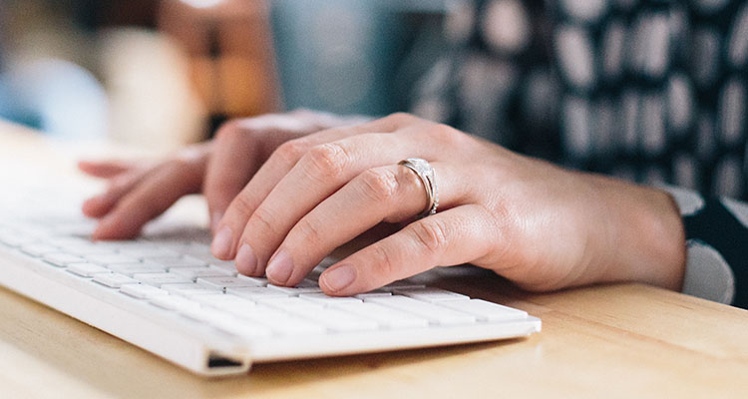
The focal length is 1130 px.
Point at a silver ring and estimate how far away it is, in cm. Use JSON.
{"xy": [426, 182], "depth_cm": 39.6}
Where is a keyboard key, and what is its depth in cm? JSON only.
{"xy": [424, 309], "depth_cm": 35.1}
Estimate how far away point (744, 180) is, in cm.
55.9
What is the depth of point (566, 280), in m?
0.422
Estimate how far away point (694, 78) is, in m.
0.590
